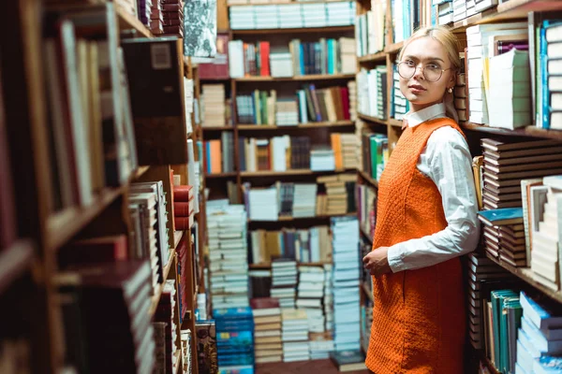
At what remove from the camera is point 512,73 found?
168cm

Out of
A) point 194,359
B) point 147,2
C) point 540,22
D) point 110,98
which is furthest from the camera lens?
point 194,359

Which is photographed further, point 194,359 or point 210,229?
point 210,229

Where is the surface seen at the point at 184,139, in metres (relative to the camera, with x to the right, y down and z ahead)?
(-0.26, -0.13, 1.67)

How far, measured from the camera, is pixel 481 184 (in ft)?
6.96

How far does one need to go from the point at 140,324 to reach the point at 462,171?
1.22 m

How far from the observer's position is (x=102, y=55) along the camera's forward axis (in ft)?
3.83

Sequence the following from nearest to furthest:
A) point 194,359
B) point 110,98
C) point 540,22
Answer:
point 110,98
point 540,22
point 194,359

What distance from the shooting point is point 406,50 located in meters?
2.26

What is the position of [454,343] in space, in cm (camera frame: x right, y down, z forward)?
(62, 56, 221)

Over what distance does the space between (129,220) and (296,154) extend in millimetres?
3481

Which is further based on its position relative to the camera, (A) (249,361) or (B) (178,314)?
(A) (249,361)

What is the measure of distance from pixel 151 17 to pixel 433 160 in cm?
110

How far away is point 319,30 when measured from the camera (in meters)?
4.96

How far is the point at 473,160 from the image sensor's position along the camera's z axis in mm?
2201

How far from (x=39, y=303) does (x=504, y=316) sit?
5.10 feet

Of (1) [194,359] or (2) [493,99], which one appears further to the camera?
(1) [194,359]

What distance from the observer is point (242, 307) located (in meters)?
4.50

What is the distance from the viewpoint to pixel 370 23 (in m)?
3.81

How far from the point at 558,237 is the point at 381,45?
2.14m

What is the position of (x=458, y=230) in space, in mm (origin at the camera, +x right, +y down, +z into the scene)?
(581, 143, 2043)

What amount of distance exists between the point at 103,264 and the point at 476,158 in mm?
1419

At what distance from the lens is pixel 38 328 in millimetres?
839
